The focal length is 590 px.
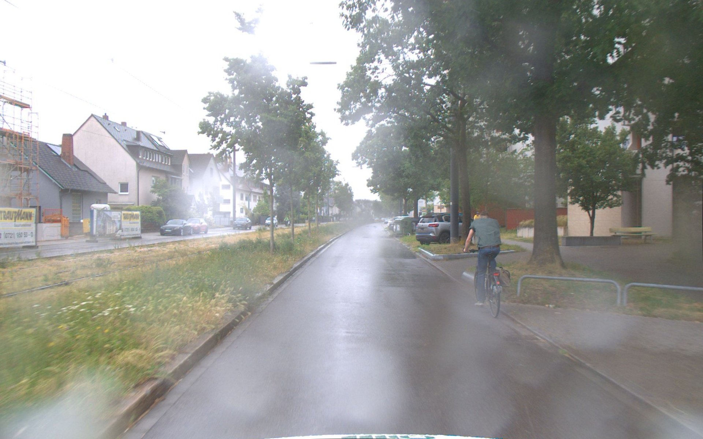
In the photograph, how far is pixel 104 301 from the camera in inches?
272

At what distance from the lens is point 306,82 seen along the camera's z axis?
1843 cm

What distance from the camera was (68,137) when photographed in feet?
177

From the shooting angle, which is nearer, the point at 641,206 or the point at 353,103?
the point at 353,103

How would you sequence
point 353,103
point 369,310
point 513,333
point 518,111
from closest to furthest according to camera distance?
point 513,333
point 369,310
point 518,111
point 353,103

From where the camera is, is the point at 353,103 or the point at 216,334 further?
the point at 353,103

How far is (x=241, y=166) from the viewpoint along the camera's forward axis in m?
19.3

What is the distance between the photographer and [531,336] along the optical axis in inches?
321

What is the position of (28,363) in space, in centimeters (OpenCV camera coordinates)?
(-280, 120, 503)

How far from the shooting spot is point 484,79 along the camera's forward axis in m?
14.0

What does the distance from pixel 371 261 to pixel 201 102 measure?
24.1 ft

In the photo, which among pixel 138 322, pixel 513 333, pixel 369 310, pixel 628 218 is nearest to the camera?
pixel 138 322

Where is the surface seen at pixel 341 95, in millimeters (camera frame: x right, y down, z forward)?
(-647, -4699, 24205)

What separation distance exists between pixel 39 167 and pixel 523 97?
4650 cm

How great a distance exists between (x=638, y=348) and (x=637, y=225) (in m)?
26.8

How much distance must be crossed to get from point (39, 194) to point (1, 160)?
39.9 ft

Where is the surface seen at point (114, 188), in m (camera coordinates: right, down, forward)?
(-26.39, -2.83, 64.16)

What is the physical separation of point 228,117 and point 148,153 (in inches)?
2126

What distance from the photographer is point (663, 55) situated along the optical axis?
9412 millimetres

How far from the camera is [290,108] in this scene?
1797 cm

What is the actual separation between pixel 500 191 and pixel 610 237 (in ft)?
77.3

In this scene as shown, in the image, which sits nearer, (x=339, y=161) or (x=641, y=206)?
(x=641, y=206)

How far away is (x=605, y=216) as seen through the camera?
109 ft
